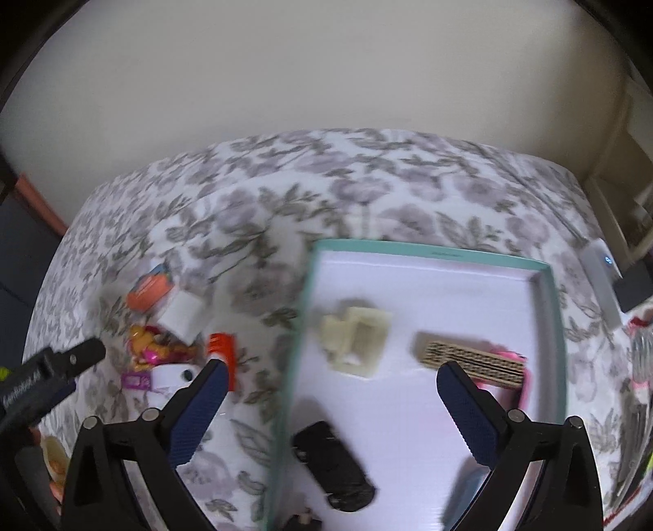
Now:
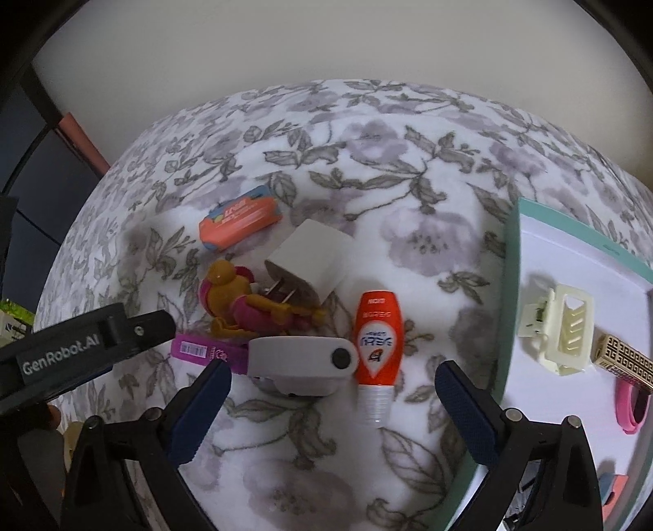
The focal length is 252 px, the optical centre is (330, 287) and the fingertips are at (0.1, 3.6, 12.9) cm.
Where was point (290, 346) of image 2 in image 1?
[165, 370]
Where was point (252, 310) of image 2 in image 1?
[154, 352]
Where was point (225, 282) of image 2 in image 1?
[140, 336]
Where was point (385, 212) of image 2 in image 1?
[232, 272]
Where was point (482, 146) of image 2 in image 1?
[323, 189]
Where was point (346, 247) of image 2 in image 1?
[200, 306]
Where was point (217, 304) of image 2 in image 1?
[138, 349]
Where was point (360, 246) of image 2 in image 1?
[215, 301]
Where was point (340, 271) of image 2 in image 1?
[200, 322]
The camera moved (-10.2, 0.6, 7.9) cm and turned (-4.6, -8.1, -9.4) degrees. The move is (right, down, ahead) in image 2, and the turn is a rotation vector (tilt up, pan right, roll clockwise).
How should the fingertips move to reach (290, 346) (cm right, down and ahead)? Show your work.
Same point in image 1: (165, 370)
Lens distortion: too large to triangulate
Depth ≈ 10.9 cm
Right of the camera = (x - centre x) · depth / focal length = (290 - 330) · 10.9 / 252 = -1.7 cm
Down from the camera = (y - centre y) · depth / focal length = (346 - 287) · 10.9 / 252 = 2.6 cm
From the fingertips = (right, down, depth) - fingertips = (-1.7, 2.6, 10.9) - (0.1, 3.6, 12.9) = (-1.8, -1.0, -2.0) cm
Between the fingers? maybe
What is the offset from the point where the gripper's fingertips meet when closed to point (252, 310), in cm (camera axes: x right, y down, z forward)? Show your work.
Same point in image 1: (154, 352)
Lens distortion: too large to triangulate
Depth ≈ 13.1 cm
Right of the camera = (x - centre x) · depth / focal length = (252 - 330) · 13.1 / 252 = -4.1 cm
Down from the camera = (y - centre y) · depth / focal length = (310 - 287) · 13.1 / 252 = 1.2 cm
From the fingertips = (right, down, depth) - fingertips = (-4.1, 1.2, 13.1) - (0.1, 3.6, 12.9) = (-4.2, -2.4, 0.2) cm
Between the fingers? no
